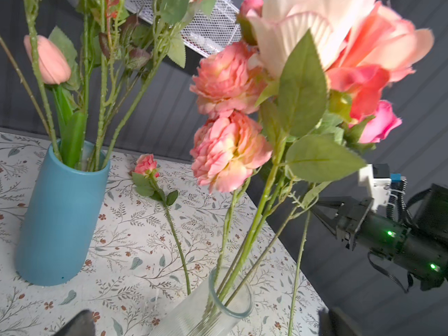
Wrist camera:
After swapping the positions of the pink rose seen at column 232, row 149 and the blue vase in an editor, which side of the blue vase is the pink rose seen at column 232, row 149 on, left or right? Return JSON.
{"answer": "left"}
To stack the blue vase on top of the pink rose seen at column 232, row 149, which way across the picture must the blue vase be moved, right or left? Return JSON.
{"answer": "right"}
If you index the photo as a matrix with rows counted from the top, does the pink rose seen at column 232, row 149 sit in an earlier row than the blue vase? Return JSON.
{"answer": "yes"}
